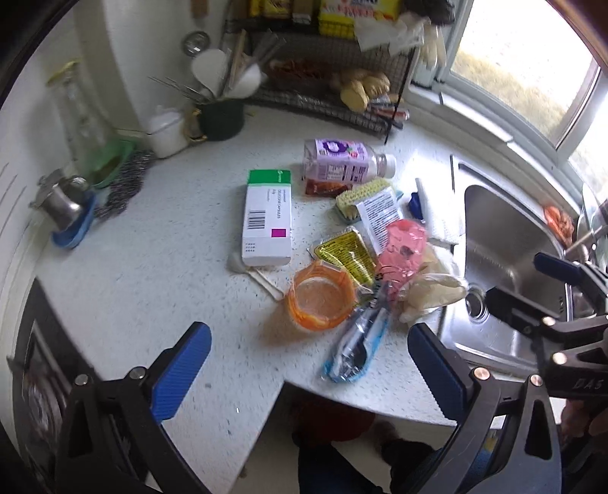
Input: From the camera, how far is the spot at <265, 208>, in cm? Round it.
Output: Roughly 27 centimeters.
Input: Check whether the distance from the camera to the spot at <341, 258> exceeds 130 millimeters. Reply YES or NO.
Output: YES.
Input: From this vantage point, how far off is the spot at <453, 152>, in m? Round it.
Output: Roughly 0.41 meters.
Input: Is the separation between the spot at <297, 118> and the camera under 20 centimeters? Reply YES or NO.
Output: NO.
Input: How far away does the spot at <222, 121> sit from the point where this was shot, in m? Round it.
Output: Roughly 0.33 meters.
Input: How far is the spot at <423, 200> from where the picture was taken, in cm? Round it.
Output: Roughly 29 centimeters.
